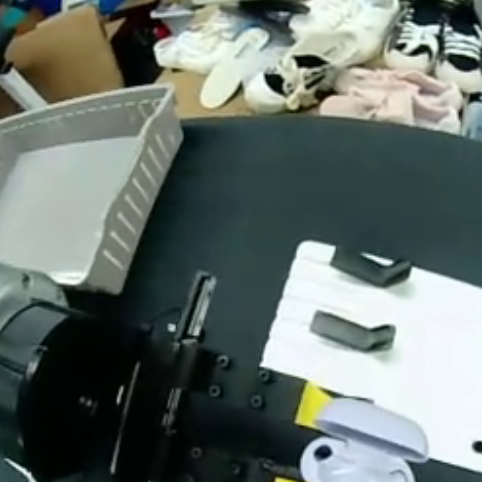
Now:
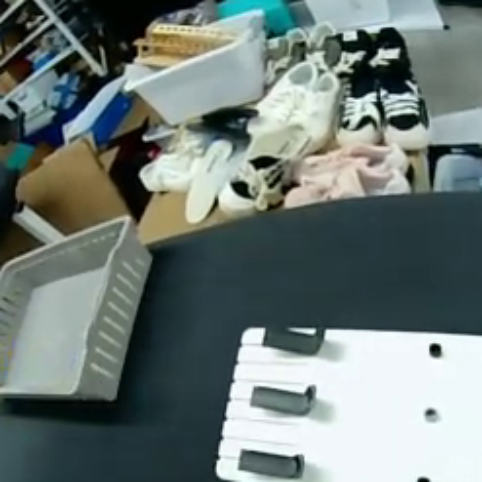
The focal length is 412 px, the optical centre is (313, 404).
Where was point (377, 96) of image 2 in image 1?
[440, 30]
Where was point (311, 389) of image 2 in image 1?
[387, 328]
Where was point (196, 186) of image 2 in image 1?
[218, 70]
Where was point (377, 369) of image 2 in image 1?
[449, 320]
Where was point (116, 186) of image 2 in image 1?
[115, 57]
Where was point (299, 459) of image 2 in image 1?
[368, 402]
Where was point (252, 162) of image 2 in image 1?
[296, 59]
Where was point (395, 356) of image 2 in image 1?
[469, 311]
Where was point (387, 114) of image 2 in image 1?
[446, 49]
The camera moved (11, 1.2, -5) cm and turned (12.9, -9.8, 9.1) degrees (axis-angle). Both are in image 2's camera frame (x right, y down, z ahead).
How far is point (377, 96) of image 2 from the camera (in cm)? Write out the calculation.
In image 1: (440, 30)
Lens distortion: too large to triangulate
Depth ≈ 72.1 cm
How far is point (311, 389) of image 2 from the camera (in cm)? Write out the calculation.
In image 1: (387, 328)
Lens distortion: small
Corrected for the turn = (387, 328) rotated by (-12.9, 9.8, -9.1) degrees = (454, 403)
Disparity in x = 454 − 311 = 143 px
Pixels from centre = 454 − 313 = 141 px
Depth = (focal length × move right − pixels from centre × move ahead) / disparity = (412 × 11 − 141 × (-5)) / 143 = (4532 − (-705)) / 143 = 5237 / 143 = 36.6 cm
